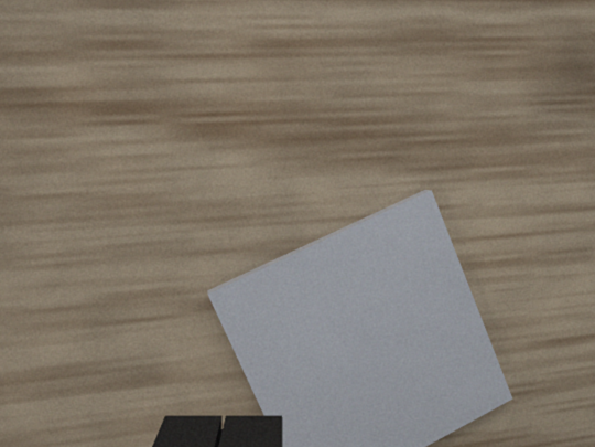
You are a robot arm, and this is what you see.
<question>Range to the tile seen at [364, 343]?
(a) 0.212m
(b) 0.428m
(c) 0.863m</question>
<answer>a</answer>
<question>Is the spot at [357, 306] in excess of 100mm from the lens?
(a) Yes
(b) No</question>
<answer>a</answer>
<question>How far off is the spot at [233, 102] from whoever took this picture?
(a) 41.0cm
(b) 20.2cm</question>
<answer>b</answer>
